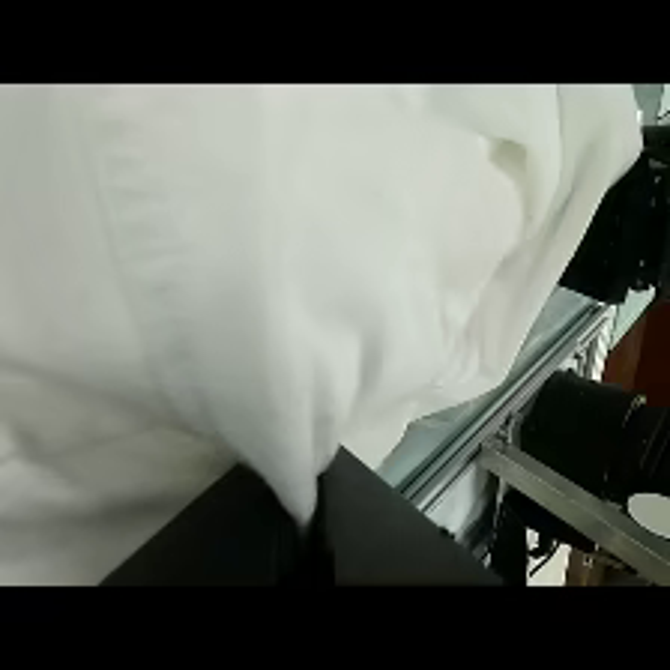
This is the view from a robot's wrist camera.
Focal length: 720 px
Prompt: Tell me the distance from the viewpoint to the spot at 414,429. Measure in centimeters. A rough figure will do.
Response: Estimated at 45 cm.

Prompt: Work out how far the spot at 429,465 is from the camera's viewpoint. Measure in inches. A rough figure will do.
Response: It's roughly 19 in from the lens.

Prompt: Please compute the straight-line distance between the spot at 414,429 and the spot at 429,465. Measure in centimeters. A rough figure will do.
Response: Best guess: 4 cm.

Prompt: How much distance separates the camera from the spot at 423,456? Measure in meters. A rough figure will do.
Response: The spot at 423,456 sits about 0.47 m away.

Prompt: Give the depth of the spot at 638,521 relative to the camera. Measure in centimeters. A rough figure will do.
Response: I'd estimate 47 cm.

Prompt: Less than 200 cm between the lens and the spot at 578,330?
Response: yep

